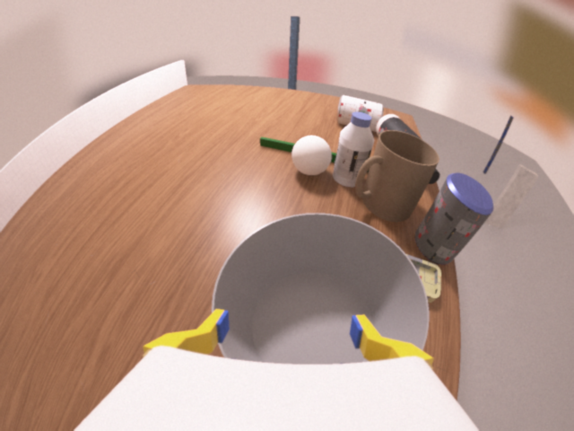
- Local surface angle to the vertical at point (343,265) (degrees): 23
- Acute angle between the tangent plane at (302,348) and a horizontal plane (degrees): 0
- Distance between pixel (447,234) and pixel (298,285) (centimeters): 19.3
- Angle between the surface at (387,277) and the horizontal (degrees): 75
